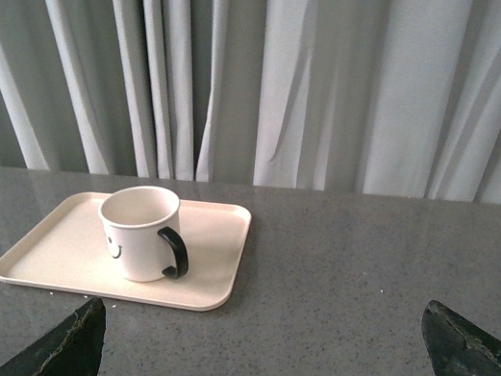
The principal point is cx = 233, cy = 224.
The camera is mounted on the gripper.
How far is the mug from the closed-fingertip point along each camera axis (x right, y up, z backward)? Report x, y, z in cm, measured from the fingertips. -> -12.7, 3.4, -39.2
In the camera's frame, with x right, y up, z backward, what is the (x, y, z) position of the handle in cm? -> -6.4, -5.4, -43.6
